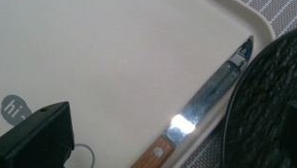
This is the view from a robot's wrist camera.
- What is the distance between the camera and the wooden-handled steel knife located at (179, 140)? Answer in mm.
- About 137 mm
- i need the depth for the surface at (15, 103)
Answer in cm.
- About 16.6 cm
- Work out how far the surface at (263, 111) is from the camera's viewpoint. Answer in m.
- About 0.131 m
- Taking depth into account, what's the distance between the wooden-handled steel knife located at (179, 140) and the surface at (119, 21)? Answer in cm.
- About 11.3 cm
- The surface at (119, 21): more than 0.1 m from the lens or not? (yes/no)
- Yes
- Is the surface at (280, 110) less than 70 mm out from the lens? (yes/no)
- No
